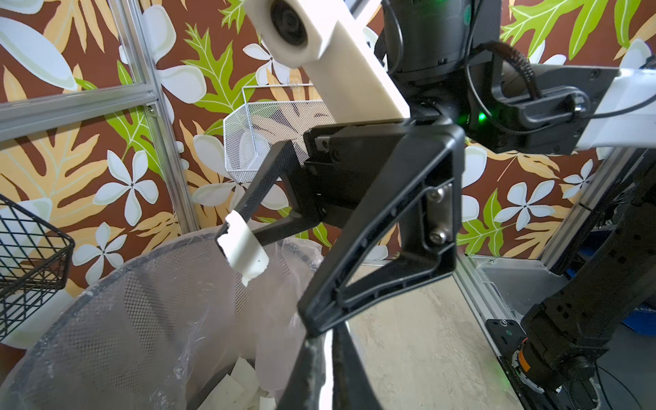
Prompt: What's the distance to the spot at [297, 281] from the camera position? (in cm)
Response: 25.0 cm or so.

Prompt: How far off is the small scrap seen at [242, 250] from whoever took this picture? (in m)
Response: Approximately 0.133 m.

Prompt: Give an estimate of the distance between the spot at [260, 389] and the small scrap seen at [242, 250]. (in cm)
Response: Just about 33.0 cm.

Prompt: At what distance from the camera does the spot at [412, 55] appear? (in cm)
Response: Roughly 15.1 cm from the viewpoint.

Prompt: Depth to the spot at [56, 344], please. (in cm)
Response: It's 18.1 cm away.

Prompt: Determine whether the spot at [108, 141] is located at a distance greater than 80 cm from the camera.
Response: Nope

